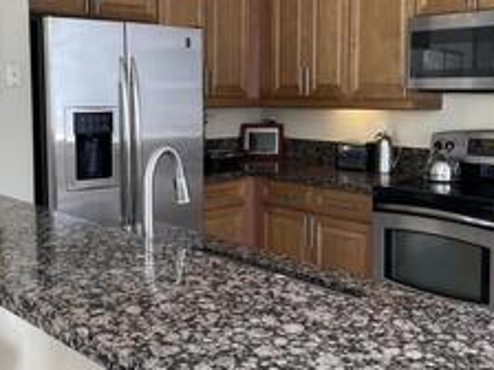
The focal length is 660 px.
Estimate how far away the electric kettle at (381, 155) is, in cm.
413.8
